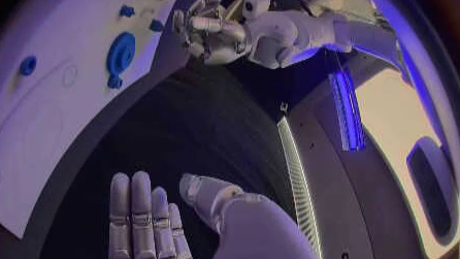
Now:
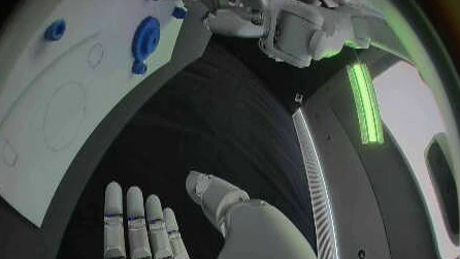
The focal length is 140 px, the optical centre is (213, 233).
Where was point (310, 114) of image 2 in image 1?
[295, 123]
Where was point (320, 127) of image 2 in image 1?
[304, 135]
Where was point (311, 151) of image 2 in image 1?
[295, 158]
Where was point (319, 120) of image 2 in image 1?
[303, 128]
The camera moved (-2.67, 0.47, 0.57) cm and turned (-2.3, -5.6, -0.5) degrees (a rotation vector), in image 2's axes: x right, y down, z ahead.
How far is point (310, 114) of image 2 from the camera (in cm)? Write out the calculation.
Same point in image 1: (295, 123)
Lens distortion: too large to triangulate
Estimated depth ~ 175.8 cm
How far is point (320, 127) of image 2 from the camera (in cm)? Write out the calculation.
Same point in image 1: (304, 135)
Lens distortion: too large to triangulate
Estimated depth ~ 159.5 cm
